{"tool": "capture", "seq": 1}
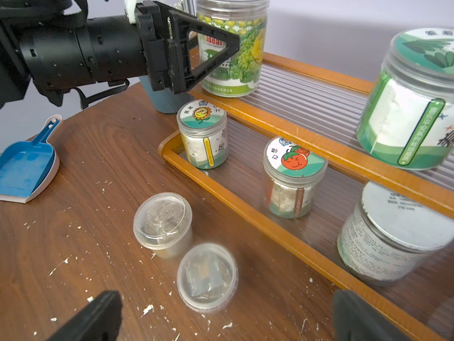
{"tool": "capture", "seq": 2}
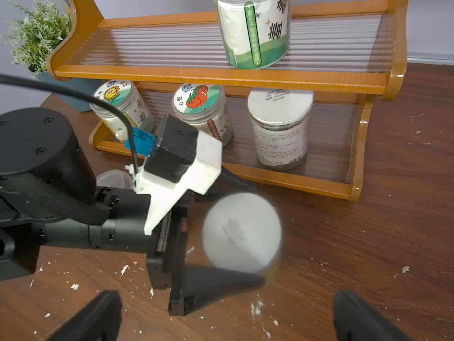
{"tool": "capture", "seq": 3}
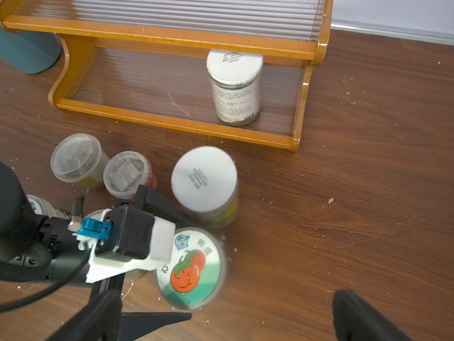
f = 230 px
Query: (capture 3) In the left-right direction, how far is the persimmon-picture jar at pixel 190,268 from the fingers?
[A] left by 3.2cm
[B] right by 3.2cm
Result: [A] left by 3.2cm
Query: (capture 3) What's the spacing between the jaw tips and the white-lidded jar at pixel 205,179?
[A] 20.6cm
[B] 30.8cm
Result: [A] 20.6cm
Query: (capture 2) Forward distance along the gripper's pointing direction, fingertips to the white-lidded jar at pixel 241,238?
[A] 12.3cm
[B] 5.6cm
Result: [A] 12.3cm
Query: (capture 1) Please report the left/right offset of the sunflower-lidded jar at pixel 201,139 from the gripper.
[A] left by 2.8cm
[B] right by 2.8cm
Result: [A] left by 2.8cm
